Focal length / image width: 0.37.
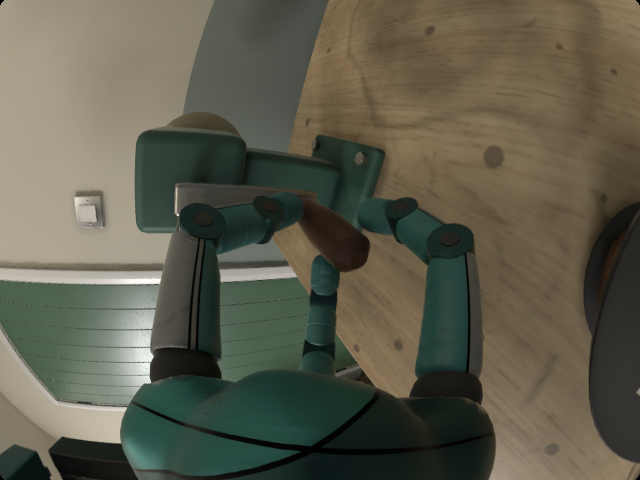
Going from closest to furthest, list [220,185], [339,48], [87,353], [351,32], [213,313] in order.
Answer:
[213,313] → [220,185] → [351,32] → [339,48] → [87,353]

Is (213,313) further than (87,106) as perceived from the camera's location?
No

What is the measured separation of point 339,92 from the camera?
0.256 m

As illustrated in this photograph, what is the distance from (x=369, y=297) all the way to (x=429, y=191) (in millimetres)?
112

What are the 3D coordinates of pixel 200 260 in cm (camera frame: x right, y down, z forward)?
(-3.6, 0.6, 6.6)

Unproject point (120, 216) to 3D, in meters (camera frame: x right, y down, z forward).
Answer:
(-0.499, -0.059, 0.451)

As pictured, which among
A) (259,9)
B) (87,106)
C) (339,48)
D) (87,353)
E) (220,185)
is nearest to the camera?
(220,185)

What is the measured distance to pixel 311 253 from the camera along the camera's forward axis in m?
0.317

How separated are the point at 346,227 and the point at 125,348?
95.9cm

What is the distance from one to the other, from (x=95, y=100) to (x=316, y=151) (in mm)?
537

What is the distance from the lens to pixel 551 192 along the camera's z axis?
3.34 inches

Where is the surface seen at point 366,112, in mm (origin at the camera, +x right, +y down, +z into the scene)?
(47, -130, 217)

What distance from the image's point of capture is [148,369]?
2.270 ft

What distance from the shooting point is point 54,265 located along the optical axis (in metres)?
0.375

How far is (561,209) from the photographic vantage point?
0.080 metres

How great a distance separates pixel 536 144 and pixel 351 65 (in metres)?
0.228

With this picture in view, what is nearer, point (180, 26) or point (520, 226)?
point (520, 226)

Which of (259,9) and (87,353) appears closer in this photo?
(259,9)

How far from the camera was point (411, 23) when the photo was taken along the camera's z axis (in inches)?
5.87

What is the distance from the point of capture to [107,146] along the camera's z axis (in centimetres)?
36.4

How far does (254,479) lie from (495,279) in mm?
153

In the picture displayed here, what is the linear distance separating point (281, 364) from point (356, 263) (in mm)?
1119

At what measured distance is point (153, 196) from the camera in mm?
140
